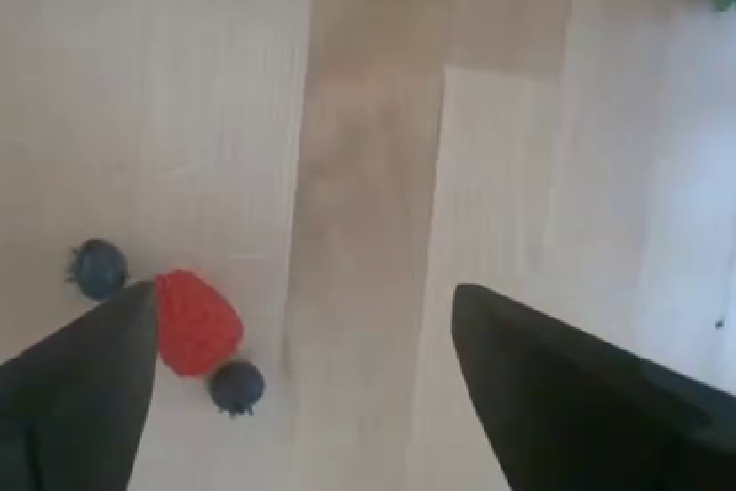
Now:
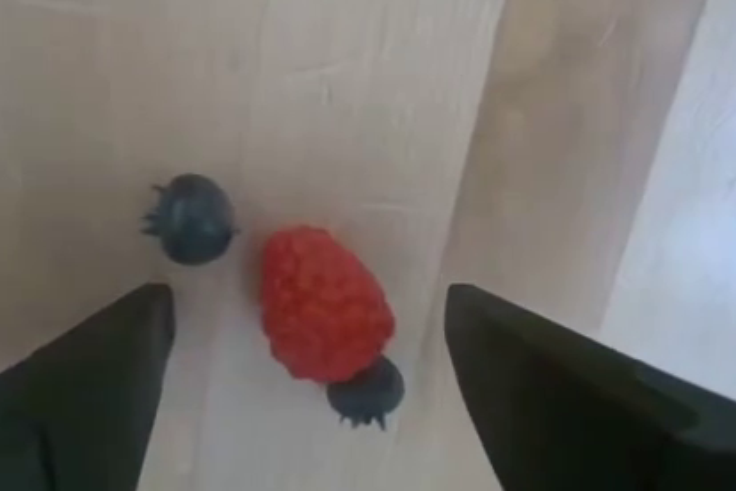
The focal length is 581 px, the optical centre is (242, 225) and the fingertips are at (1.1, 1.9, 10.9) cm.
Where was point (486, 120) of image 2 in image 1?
[302, 192]
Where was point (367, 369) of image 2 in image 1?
[227, 369]
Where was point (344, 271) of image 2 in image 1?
[209, 300]
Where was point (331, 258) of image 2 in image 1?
[199, 292]
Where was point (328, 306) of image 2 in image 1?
[194, 321]
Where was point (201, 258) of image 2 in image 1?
[104, 293]
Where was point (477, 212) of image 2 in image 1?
[307, 256]
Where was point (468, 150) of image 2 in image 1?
[293, 213]
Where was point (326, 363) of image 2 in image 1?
[199, 365]
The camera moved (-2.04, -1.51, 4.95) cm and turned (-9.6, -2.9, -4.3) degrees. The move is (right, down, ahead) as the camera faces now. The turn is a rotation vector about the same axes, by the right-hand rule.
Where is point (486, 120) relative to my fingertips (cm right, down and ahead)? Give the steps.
In image 1: (302, 192)
Lens distortion: small
Without the rotation = (302, 192) rotated by (9.6, 2.9, 4.3) degrees = (340, 98)
Shift in x = 340 - 486 = -146 px
Pixels from centre = 340 - 242 = 98 px
Depth = (focal length * move right - pixels from centre * move ahead) / shift = (581 * (-2.04) - 98 * 4.95) / (-146) = (-1185.24 - 485.1) / (-146) = -1670.34 / (-146) = 11.4 cm
Right of the camera = (x - centre x) * depth / focal length = (486 - 242) * 11.4 / 581 = 4.8 cm
Down from the camera = (y - centre y) * depth / focal length = (120 - 225) * 11.4 / 581 = -2.1 cm
From the fingertips = (right, down, depth) - fingertips = (4.8, -2.1, 11.4) - (1.1, 1.9, 10.9) = (3.7, -4.0, 0.5) cm
If I closed now, would that point be between the fingertips? no
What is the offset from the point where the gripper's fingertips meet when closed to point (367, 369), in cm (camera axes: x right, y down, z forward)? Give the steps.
In image 1: (227, 369)
Lens distortion: small
Without the rotation = (227, 369) rotated by (9.6, 2.9, 4.3) degrees = (250, 269)
Shift in x = 250 - 367 = -117 px
Pixels from centre = 250 - 242 = 8 px
Depth = (focal length * move right - pixels from centre * move ahead) / shift = (581 * (-2.04) - 8 * 4.95) / (-117) = (-1185.24 - 39.6) / (-117) = -1224.84 / (-117) = 10.5 cm
Right of the camera = (x - centre x) * depth / focal length = (367 - 242) * 10.5 / 581 = 2.3 cm
Down from the camera = (y - centre y) * depth / focal length = (369 - 225) * 10.5 / 581 = 2.6 cm
From the fingertips = (right, down, depth) - fingertips = (2.3, 2.6, 10.5) - (1.1, 1.9, 10.9) = (1.2, 0.7, -0.4) cm
If I closed now, would that point be between the fingertips? yes
